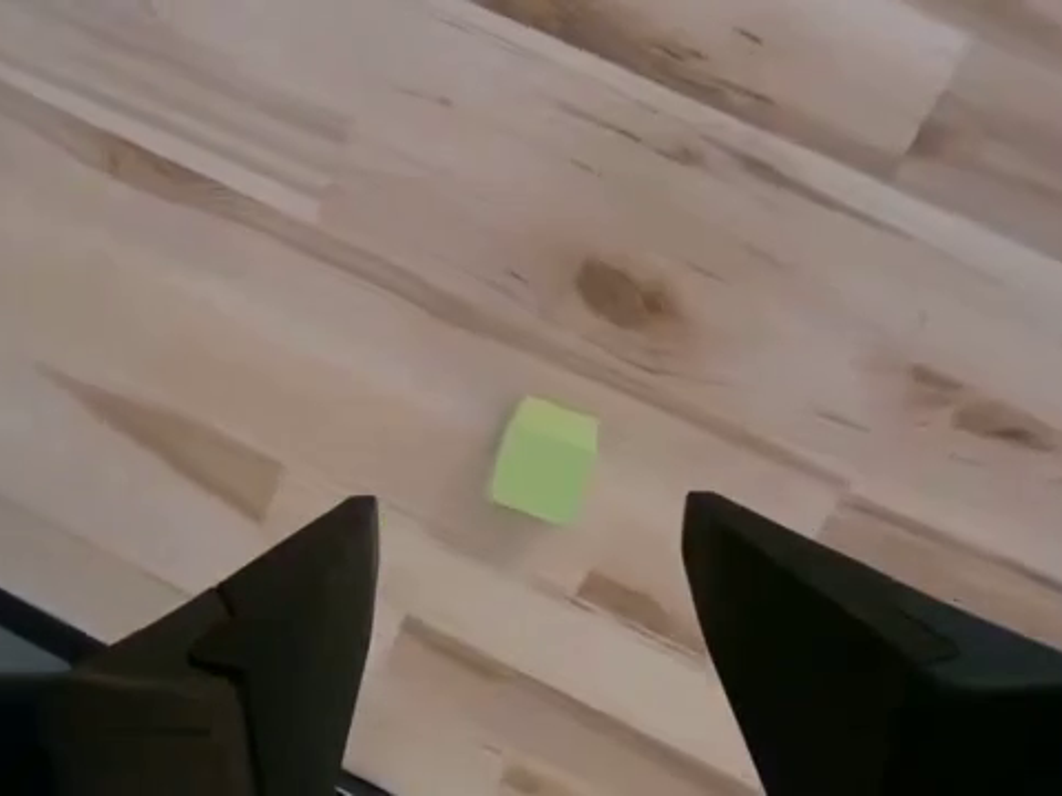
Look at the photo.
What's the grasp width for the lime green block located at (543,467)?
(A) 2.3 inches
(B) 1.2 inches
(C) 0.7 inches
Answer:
(B)
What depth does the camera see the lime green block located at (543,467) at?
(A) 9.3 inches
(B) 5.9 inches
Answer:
(A)
